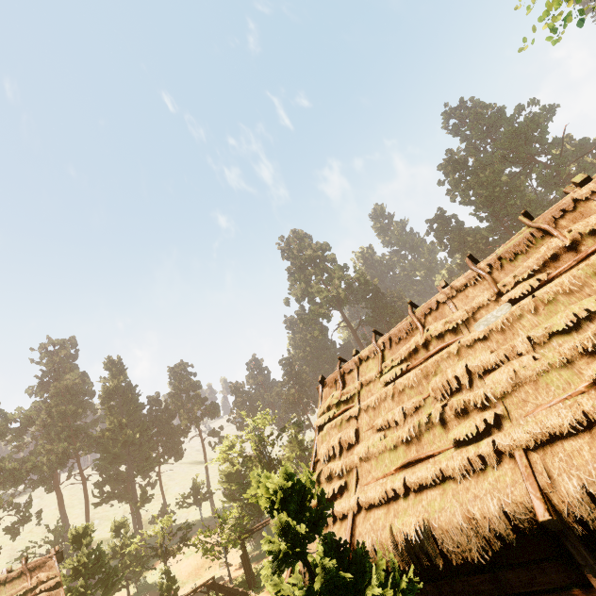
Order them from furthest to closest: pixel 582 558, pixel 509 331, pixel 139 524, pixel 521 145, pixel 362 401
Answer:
pixel 521 145 → pixel 139 524 → pixel 362 401 → pixel 509 331 → pixel 582 558

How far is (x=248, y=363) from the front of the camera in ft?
255

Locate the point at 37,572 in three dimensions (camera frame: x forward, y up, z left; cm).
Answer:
(1687, -1536, 1455)

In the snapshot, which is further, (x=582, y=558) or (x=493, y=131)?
(x=493, y=131)

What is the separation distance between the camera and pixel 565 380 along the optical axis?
5202 mm

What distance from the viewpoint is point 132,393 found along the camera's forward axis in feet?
179

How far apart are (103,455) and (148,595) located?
22.1 metres

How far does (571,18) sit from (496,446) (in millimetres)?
7617

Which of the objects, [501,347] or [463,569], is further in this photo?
[501,347]

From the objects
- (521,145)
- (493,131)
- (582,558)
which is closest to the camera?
(582,558)

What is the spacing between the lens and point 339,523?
7.33 m

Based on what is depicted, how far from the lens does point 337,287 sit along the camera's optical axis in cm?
6476

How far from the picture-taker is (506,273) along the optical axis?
7905mm

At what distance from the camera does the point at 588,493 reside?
14.5 feet

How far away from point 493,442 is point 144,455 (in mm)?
59871

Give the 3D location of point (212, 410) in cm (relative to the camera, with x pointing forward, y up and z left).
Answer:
(6428, -2399, 1812)

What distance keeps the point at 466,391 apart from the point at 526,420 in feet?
4.86

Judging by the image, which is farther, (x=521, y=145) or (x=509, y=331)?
(x=521, y=145)

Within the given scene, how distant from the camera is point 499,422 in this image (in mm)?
5672

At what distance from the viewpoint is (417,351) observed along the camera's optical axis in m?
8.92

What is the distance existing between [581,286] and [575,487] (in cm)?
372

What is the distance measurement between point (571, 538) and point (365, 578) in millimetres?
3080

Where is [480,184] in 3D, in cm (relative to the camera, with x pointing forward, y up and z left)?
(5667, 2133, -3431)
